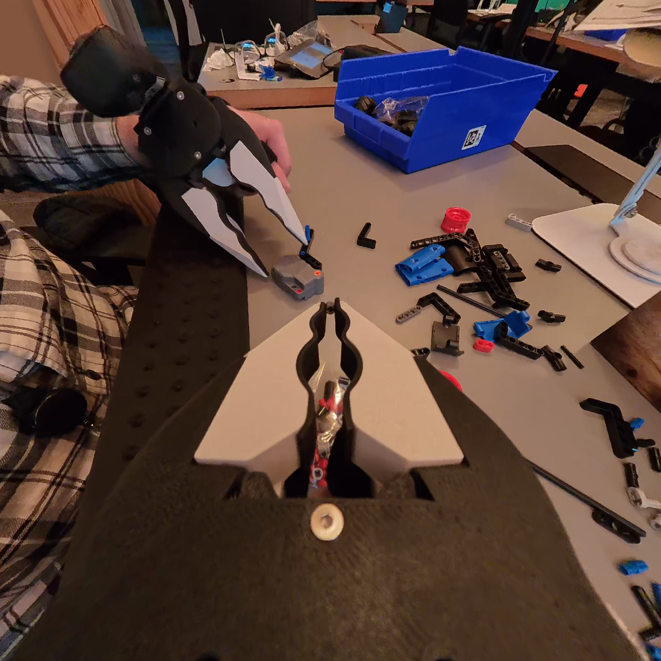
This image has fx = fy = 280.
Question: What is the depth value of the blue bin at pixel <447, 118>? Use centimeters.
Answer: Approx. 39.9 cm.

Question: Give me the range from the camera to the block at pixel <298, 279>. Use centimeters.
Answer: Approx. 26.9 cm.

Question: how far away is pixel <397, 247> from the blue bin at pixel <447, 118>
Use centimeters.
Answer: Approx. 23.1 cm.

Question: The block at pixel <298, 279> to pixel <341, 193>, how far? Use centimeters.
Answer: Approx. 21.2 cm.

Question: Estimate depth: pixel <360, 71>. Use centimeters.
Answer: Approx. 48.2 cm.

